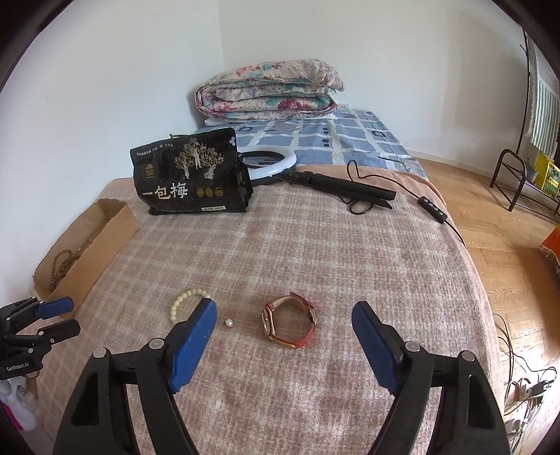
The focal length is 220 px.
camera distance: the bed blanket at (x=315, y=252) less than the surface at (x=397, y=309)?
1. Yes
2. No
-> 2
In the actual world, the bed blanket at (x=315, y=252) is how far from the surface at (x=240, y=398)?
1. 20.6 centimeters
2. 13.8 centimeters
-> 1
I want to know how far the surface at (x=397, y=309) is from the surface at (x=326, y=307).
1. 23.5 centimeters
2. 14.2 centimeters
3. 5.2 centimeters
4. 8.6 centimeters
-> 4
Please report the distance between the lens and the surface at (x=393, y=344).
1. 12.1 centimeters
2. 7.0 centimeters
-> 2
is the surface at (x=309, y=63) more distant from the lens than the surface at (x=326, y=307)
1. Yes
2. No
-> 1
